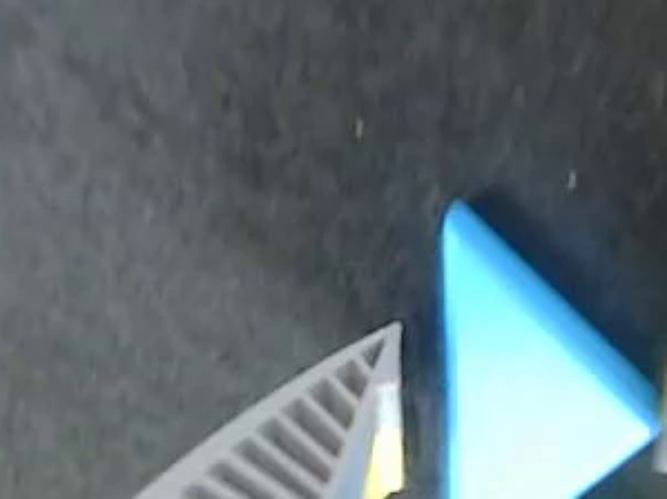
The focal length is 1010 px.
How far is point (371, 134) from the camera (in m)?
0.096
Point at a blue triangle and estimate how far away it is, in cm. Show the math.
Position in the image: (511, 402)
Endpoints: (442, 395), (656, 395)
Size in pixels = 656 - 442 = 214 px
Physical size: about 2.2 cm
Distance = focal length * physical size / size in pixels = 1010 * 2.2 / 214 = 10.4 cm
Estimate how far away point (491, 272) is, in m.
0.099
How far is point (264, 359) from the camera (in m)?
0.107
